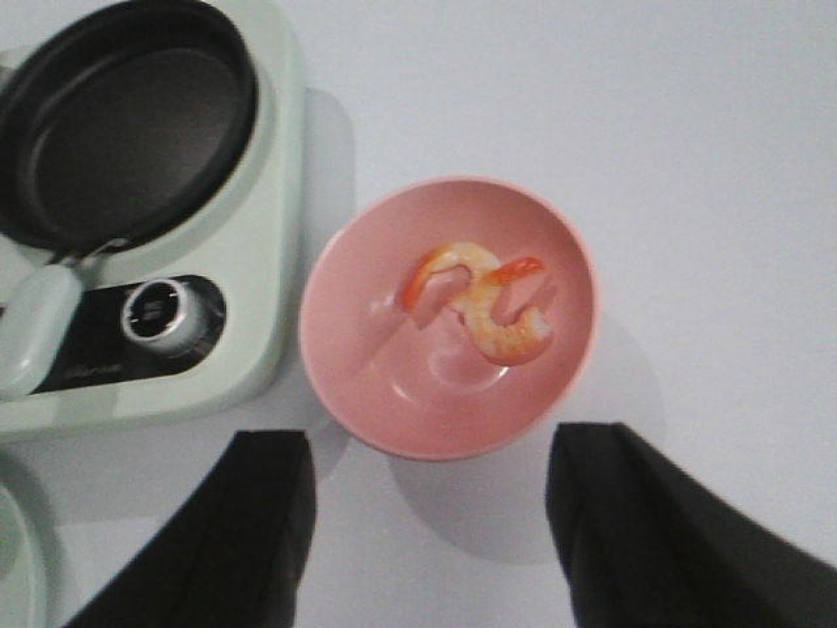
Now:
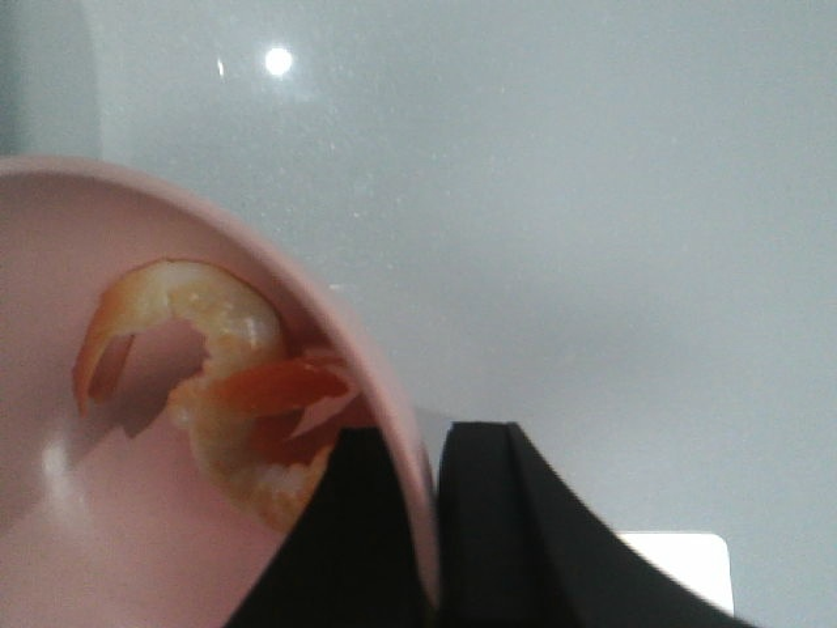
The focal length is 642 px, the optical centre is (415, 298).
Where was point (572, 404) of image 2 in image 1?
[644, 295]
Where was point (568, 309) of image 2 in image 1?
[636, 244]
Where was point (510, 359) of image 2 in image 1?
[603, 273]
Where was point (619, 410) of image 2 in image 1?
[673, 296]
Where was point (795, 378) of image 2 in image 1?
[777, 270]
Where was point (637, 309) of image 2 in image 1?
[677, 241]
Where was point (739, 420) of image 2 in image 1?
[747, 295]
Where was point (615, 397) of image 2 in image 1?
[670, 289]
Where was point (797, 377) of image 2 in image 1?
[778, 269]
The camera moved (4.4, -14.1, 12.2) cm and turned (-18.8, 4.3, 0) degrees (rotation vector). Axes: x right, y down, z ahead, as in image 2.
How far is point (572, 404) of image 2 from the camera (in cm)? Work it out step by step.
In image 1: (644, 295)
Lens distortion: small
Without the rotation = (644, 295) rotated by (18.8, -4.3, 0) degrees = (602, 79)
Parallax in y = 79 - 404 = -325 px
Pixels from centre = 79 - 298 = -219 px
Depth = (focal length * move down - pixels from centre * move ahead) / parallax = (642 * (-14.1) - (-219) * 12.2) / (-325) = (-9052.2 - (-2671.8)) / (-325) = -6380.4 / (-325) = 19.6 cm
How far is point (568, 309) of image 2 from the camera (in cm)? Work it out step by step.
In image 1: (636, 244)
Lens distortion: small
Without the rotation = (636, 244) rotated by (18.8, -4.3, 0) degrees = (599, 21)
Parallax in y = 21 - 309 = -288 px
Pixels from centre = 21 - 298 = -277 px
Depth = (focal length * move down - pixels from centre * move ahead) / parallax = (642 * (-14.1) - (-277) * 12.2) / (-288) = (-9052.2 - (-3379.4)) / (-288) = -5672.8 / (-288) = 19.7 cm
